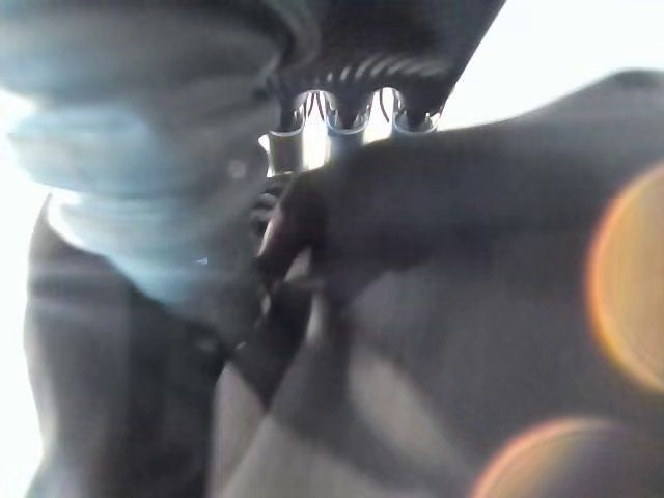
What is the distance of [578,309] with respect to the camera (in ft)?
0.315

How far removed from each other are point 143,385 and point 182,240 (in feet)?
0.138

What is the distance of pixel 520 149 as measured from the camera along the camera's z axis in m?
0.098

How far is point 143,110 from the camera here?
0.064 m

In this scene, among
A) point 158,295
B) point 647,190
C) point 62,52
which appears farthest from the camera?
point 647,190

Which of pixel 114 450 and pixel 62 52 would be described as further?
pixel 114 450

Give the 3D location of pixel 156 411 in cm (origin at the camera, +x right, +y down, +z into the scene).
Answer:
(-4.3, 4.0, 8.9)

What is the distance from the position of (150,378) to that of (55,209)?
0.182ft

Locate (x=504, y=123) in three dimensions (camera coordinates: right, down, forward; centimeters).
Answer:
(5.9, -4.4, 10.2)

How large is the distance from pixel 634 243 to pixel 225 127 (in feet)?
0.449

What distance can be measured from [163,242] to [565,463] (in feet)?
0.377

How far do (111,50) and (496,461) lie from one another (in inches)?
5.06

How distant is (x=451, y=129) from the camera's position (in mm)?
103

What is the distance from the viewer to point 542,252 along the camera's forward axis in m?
0.103

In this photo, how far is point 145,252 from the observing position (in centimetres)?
7.6

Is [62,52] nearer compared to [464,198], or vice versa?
[62,52]

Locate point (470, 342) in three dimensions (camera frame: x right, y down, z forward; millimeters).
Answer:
(45, 23, 95)

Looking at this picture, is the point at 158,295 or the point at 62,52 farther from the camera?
the point at 158,295

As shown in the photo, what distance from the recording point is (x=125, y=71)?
67 millimetres

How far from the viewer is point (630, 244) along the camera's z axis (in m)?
0.113

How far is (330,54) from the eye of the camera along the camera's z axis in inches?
2.72

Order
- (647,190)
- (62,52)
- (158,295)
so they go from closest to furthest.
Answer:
(62,52) < (158,295) < (647,190)
